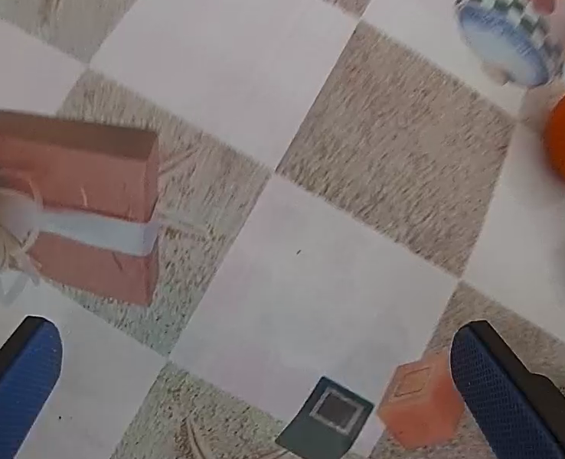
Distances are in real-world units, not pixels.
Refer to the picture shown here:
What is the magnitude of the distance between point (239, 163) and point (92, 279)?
5.4 cm

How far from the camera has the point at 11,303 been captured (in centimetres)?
12.1

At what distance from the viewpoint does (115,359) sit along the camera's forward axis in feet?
0.408

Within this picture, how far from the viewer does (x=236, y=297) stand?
5.15 inches

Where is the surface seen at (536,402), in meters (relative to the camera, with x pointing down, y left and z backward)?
(0.034, -0.049, -0.077)

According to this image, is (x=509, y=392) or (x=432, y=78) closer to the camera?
(x=509, y=392)

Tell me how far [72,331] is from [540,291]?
150mm

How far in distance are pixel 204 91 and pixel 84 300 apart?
2.80 inches

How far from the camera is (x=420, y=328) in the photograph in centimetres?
13.7

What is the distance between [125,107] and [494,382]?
4.83 inches

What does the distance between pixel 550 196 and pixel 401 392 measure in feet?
0.280

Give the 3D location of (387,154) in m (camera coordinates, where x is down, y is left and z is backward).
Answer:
(-0.023, -0.033, -0.141)

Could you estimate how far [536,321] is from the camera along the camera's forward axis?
144mm

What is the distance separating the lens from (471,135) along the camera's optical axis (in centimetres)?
14.7

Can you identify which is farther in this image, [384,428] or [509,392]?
[384,428]

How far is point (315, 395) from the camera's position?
0.131 metres

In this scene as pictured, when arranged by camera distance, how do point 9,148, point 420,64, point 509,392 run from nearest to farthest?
point 509,392, point 9,148, point 420,64

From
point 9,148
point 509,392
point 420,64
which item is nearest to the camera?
point 509,392

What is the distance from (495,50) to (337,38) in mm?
62

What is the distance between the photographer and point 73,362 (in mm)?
122

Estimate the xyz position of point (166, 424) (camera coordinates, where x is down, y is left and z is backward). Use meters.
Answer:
(0.057, 0.032, -0.125)

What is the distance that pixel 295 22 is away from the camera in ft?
0.465
